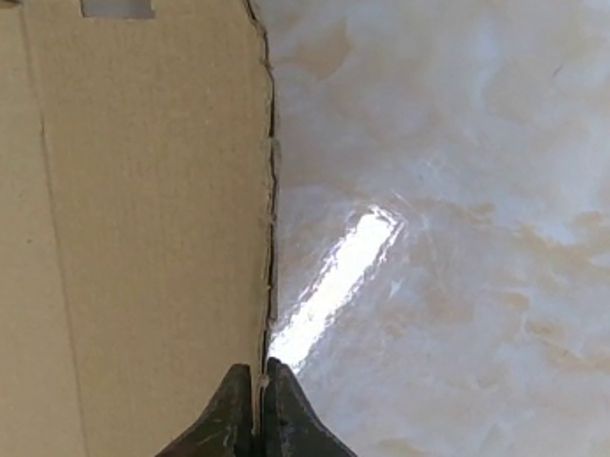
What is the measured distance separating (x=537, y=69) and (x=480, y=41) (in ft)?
0.07

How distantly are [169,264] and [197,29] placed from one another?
0.07 metres

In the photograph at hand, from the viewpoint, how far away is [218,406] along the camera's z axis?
4.43 inches

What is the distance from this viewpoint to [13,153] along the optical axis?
0.618 feet

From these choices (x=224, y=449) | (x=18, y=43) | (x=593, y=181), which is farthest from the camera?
(x=593, y=181)

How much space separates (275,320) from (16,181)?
99 mm

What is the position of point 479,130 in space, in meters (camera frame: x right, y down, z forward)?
(0.059, -0.033, 0.240)

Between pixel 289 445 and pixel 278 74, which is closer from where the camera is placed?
pixel 289 445

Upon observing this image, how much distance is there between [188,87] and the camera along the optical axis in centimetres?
19.0

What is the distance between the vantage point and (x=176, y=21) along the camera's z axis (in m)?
0.19

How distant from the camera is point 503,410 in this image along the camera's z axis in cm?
26.0

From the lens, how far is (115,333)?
199 mm

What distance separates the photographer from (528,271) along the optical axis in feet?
0.82

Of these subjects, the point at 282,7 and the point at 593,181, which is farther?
the point at 593,181

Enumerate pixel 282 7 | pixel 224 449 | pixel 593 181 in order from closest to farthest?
pixel 224 449 → pixel 282 7 → pixel 593 181

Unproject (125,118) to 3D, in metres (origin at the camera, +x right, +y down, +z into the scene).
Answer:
(-0.049, -0.030, 0.189)

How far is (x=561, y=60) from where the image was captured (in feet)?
0.78

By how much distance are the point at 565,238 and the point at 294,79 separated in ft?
0.37

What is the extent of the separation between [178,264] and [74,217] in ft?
0.10

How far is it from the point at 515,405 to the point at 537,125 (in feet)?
0.34

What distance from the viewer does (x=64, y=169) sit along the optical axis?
0.622ft

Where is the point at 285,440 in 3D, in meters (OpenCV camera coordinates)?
(-0.003, 0.030, 0.097)

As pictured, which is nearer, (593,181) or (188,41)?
(188,41)
